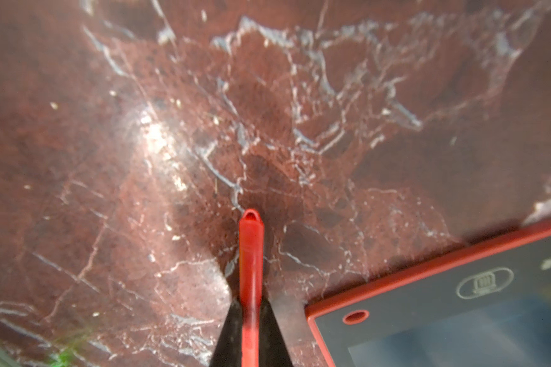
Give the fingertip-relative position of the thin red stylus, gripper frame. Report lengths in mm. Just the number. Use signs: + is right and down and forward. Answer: [1, -43, 0]
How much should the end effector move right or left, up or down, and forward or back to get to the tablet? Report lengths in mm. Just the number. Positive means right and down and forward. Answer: [93, 3, -2]
